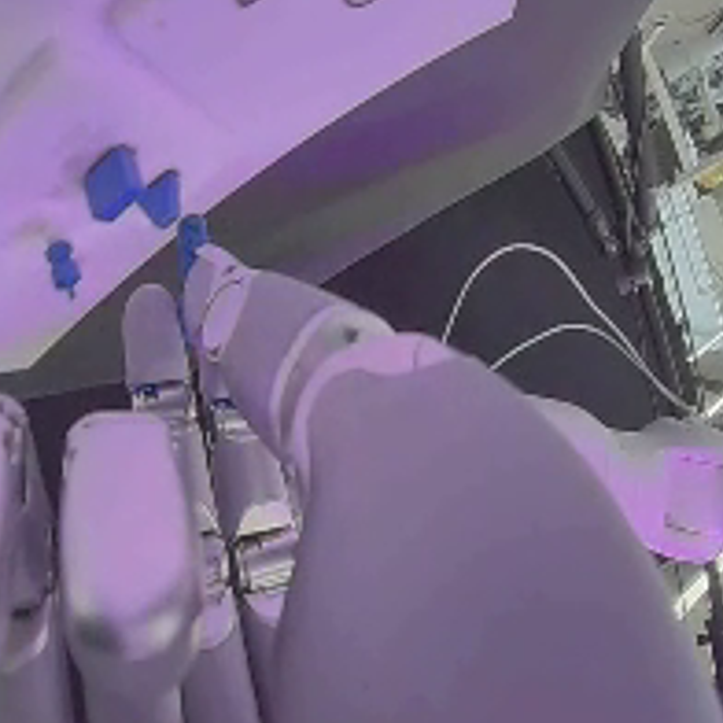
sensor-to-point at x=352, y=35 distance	8.3 in.
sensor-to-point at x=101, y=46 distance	5.5 in.
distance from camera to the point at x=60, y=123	6.2 in.
